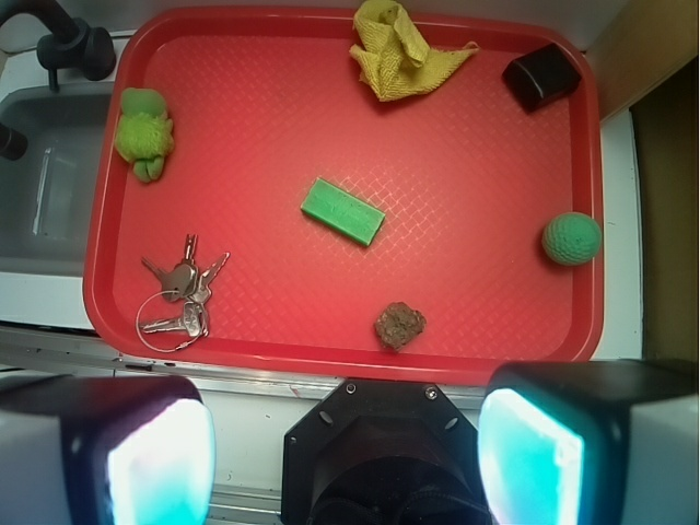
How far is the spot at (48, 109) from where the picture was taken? About 32.4 cm
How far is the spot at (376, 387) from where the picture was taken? About 26.9 cm
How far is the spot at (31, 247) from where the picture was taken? About 31.2 cm
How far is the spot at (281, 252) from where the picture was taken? About 29.7 cm
